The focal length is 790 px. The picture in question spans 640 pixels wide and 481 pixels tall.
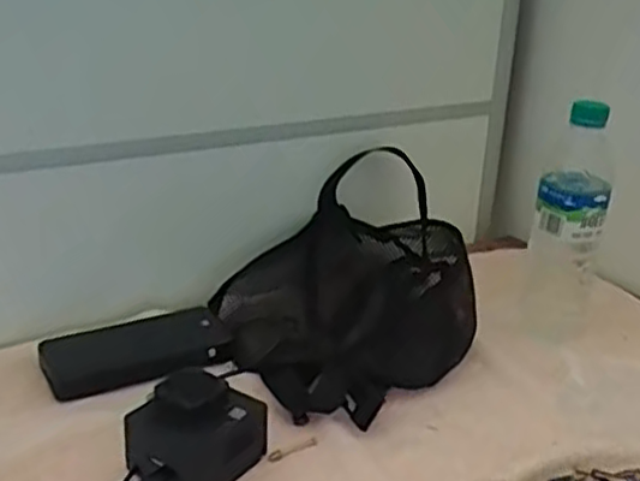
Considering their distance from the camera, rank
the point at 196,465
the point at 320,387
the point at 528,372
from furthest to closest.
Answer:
1. the point at 528,372
2. the point at 320,387
3. the point at 196,465

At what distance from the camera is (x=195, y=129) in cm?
67.3

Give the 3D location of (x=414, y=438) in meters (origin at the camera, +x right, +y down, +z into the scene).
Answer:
(0.072, 0.150, 0.598)

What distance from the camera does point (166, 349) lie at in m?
0.669

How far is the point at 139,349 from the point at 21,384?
0.100 meters

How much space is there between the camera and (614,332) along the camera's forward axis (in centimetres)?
74.5

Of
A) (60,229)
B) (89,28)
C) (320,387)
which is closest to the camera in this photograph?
(89,28)

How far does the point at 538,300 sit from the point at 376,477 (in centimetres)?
27.4

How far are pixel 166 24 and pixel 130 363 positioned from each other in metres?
0.282

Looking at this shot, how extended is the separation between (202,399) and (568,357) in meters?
0.332

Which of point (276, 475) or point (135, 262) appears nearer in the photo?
point (276, 475)

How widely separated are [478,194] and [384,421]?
1.395ft

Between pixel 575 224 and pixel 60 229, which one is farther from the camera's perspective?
pixel 60 229

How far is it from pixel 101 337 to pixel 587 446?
40.5 centimetres

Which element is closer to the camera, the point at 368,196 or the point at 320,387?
the point at 320,387

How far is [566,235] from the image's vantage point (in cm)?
69.8

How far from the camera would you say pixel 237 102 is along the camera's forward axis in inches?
27.13

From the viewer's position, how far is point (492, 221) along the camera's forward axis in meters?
0.993

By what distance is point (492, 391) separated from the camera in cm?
65.3

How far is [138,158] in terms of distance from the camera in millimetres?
672

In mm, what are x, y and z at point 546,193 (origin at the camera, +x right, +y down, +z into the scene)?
(206, -43, 714)

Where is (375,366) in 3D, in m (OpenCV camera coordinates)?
(0.044, 0.101, 0.632)

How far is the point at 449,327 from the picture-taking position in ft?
2.195
